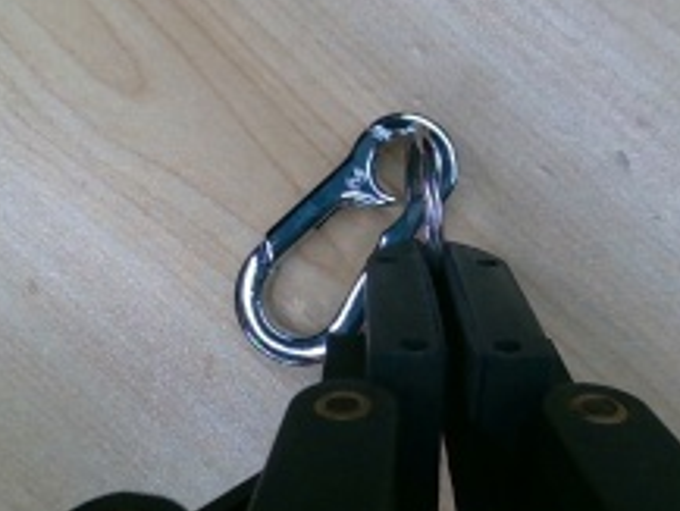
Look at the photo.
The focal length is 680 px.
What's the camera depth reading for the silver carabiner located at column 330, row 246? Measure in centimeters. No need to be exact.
Approx. 12 centimetres
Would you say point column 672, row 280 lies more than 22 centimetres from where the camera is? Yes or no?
No
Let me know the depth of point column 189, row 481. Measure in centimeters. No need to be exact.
Approx. 12 centimetres
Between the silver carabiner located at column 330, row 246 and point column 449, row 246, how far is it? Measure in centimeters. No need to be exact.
Approx. 2 centimetres
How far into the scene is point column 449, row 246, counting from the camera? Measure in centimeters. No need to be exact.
Approx. 11 centimetres
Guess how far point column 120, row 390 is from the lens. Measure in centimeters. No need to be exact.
Approx. 12 centimetres
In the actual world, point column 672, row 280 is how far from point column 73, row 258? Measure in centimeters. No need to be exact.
Approx. 11 centimetres
